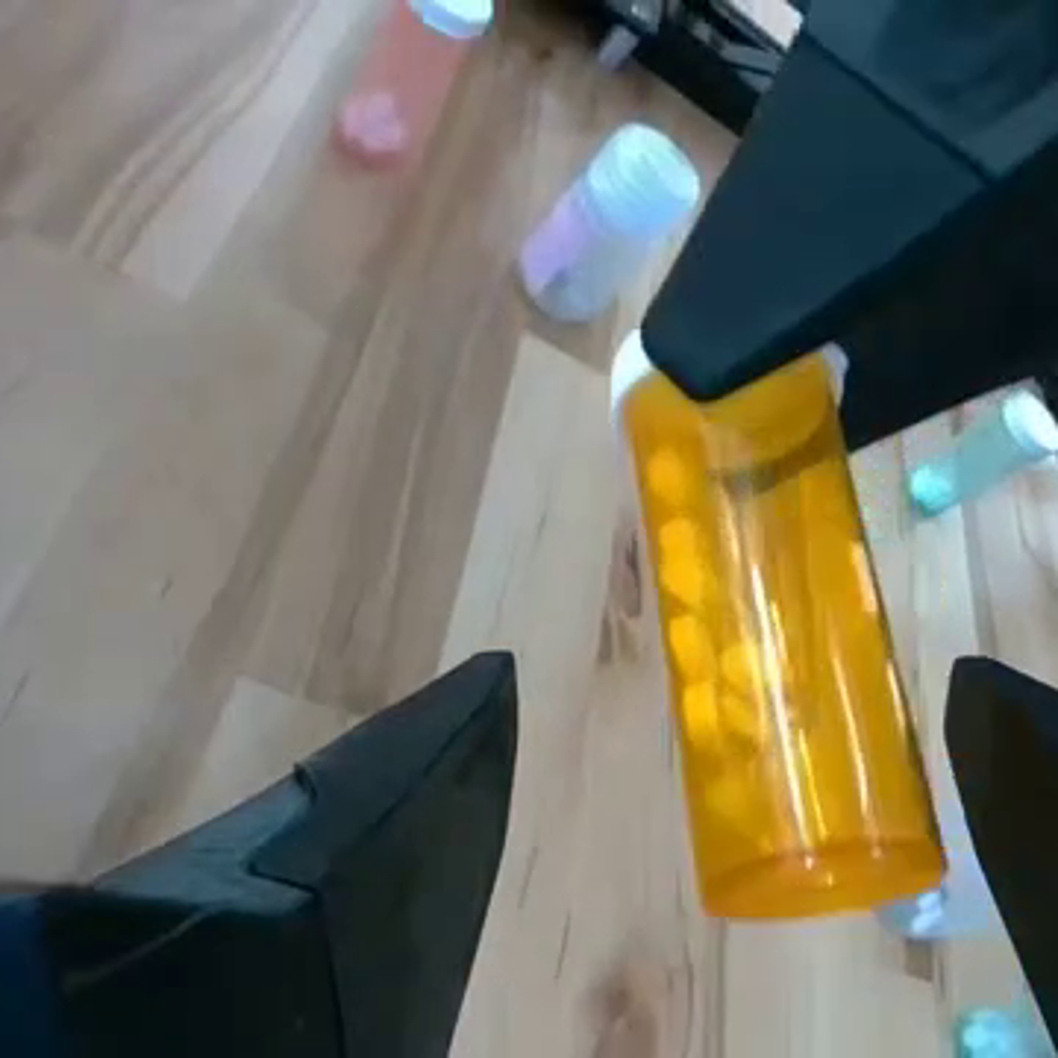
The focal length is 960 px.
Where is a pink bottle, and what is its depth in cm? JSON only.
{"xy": [407, 74], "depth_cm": 28.0}
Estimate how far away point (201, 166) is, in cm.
26.1
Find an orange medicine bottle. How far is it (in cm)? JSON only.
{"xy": [797, 739], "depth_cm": 8.2}
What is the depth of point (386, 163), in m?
0.30
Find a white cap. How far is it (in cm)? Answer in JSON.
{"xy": [642, 177], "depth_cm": 28.4}
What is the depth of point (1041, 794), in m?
0.09
